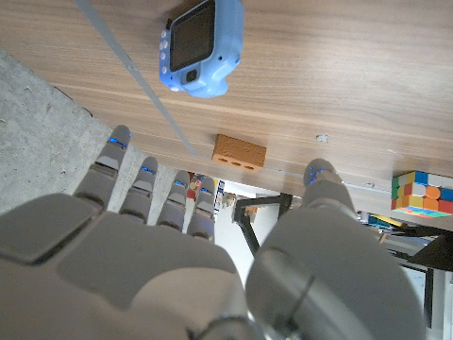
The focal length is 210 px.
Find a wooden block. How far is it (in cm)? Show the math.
Position in the image: (236, 152)
Endpoints: (216, 147), (263, 161)
Apparent span = sqrt((263 - 216)**2 + (161 - 147)**2) = 49 px
Physical span ~ 9.6 cm
Depth = focal length * physical span / apparent span = 210 * 9.6 / 49 = 41.1 cm
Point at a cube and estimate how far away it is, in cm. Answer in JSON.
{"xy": [423, 192], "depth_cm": 32.8}
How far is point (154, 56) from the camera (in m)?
0.242
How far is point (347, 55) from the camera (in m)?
0.177
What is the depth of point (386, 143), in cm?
28.4
